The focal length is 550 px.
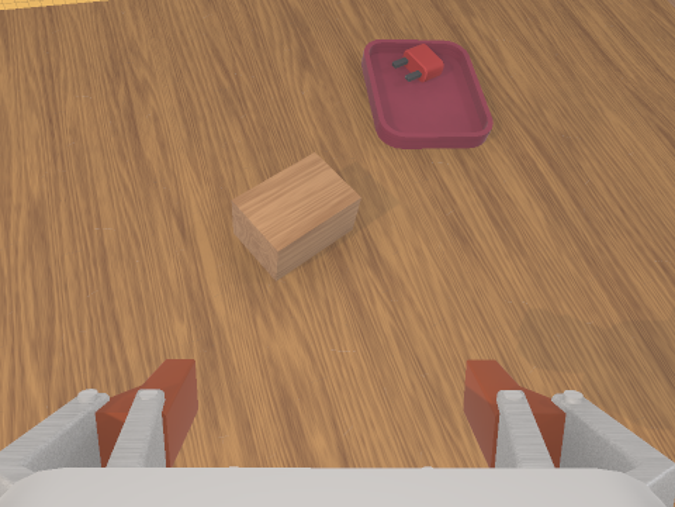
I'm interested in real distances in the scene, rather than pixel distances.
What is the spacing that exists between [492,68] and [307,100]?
0.216m

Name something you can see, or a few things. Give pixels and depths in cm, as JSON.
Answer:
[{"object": "tray", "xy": [426, 103], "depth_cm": 55.3}, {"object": "charger", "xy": [421, 64], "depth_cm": 55.5}, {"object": "block", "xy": [294, 214], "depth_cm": 41.1}]

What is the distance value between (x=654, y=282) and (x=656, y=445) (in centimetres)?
14.5

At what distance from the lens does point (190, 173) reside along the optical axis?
47.4 centimetres

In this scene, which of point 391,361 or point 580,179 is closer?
point 391,361

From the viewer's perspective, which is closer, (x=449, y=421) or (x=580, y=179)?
(x=449, y=421)

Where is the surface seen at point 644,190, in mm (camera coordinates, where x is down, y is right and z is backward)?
(-61, 298, -533)

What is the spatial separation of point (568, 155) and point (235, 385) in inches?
15.38

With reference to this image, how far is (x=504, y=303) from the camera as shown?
447mm

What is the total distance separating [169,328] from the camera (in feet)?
1.311

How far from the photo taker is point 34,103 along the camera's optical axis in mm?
492

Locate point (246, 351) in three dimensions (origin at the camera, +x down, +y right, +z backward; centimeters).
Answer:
(7.1, -6.6, -39.8)

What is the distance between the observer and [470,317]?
43.7 centimetres

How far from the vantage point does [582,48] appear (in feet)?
2.097

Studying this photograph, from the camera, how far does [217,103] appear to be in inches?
20.51

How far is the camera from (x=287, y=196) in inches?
16.49

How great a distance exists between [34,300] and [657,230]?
0.533 metres
